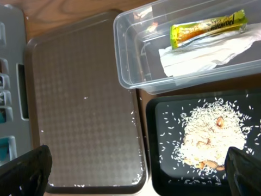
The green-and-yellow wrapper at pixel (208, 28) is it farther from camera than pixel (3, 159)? nope
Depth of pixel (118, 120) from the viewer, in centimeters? 39.5
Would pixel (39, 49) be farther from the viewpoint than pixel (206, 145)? yep
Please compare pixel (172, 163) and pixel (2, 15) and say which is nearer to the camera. pixel (172, 163)
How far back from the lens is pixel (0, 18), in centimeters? 44.6
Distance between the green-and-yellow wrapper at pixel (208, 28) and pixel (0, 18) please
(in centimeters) 49.0
